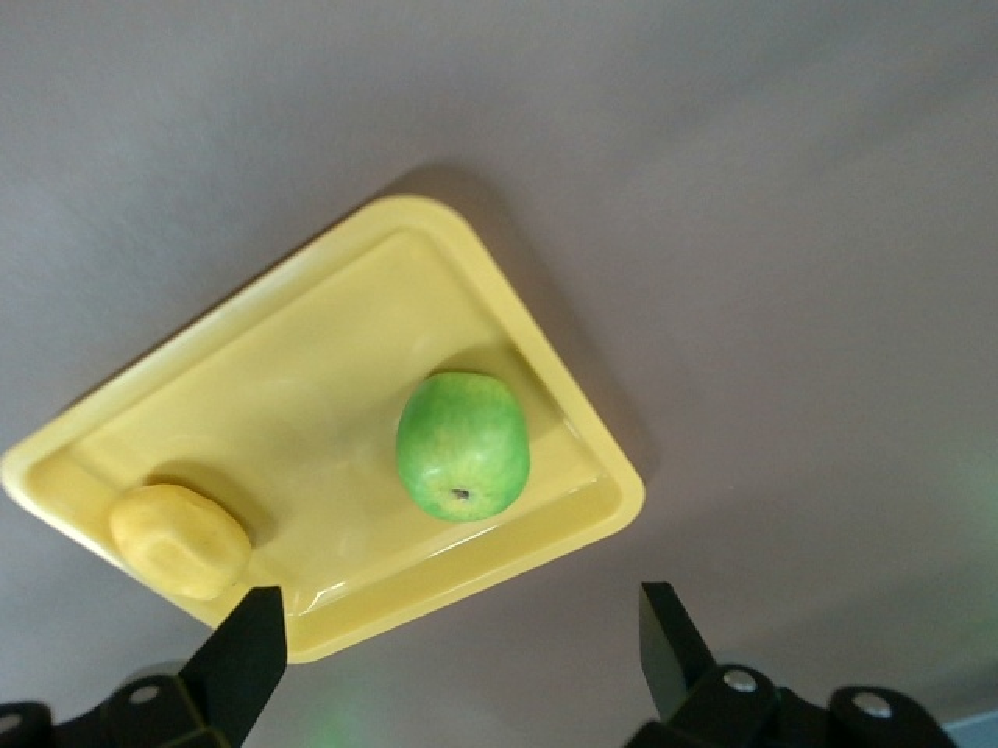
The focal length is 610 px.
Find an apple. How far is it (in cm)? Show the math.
Location: (462, 444)
Opposite edges: (463, 373), (463, 521)
Size in the image = 521 - 373 = 148 px
True size ≈ 8.3 cm
Distance = focal length * true size / size in the image = 610 * 8.3 / 148 = 34.2 cm
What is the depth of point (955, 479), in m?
0.432
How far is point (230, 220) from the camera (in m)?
0.306
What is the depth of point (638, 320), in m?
0.348
